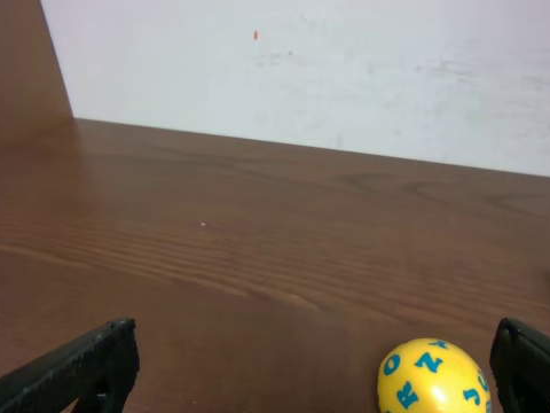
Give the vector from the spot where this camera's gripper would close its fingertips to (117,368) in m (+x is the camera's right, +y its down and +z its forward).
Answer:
(-0.045, 0.005, -0.003)

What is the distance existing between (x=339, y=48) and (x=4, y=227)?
0.467m

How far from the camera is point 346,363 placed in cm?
27.7

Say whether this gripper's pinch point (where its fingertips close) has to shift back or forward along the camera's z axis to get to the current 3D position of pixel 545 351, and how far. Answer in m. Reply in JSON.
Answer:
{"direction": "back", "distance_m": 0.023}

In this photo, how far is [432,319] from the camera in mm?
310

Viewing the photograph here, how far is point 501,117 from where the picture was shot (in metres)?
0.515

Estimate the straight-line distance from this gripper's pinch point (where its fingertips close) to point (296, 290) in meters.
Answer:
0.250

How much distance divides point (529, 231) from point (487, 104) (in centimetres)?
19.9

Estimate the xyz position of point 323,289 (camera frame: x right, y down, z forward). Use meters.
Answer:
(0.046, 0.077, 0.342)

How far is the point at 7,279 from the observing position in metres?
0.355

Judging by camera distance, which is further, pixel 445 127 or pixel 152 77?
pixel 152 77

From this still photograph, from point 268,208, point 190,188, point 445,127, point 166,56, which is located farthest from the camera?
point 166,56

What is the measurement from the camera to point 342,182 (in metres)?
0.515

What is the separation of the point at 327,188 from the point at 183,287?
0.240 m

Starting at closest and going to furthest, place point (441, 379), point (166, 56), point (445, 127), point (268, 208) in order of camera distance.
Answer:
1. point (441, 379)
2. point (268, 208)
3. point (445, 127)
4. point (166, 56)

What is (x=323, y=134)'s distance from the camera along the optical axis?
60.1cm

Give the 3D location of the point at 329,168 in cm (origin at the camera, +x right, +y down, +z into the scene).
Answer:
(8.2, -5.7, 55.3)

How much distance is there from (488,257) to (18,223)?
512 mm

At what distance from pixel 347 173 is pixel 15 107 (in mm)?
519

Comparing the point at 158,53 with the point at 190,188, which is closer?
the point at 190,188

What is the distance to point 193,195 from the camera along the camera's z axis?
481mm

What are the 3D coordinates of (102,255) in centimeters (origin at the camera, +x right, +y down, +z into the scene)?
(-16.9, 4.8, 38.3)

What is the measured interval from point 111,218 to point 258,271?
19.0cm

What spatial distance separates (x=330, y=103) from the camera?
57.2 cm

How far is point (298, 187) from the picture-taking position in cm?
50.2

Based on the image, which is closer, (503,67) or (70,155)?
(503,67)

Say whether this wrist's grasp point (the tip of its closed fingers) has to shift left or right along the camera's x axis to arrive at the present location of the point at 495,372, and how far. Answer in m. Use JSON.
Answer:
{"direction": "right", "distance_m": 0.050}
